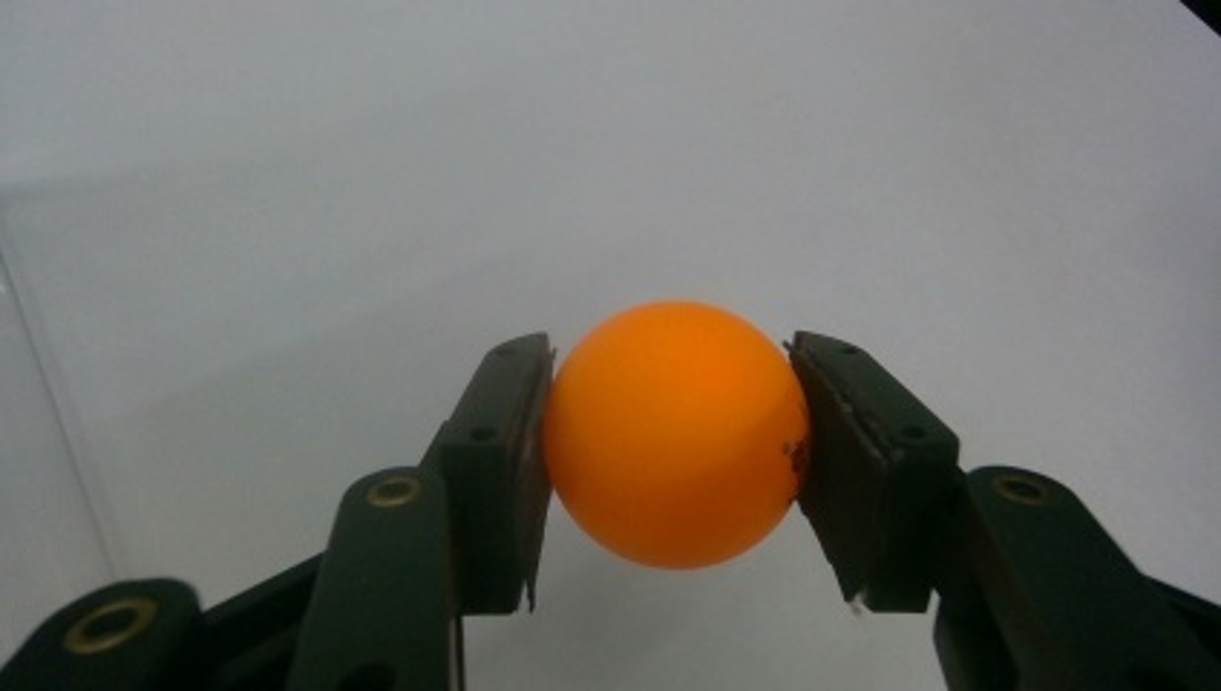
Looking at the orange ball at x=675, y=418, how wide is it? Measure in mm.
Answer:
36 mm
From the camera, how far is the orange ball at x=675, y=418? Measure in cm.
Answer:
8 cm
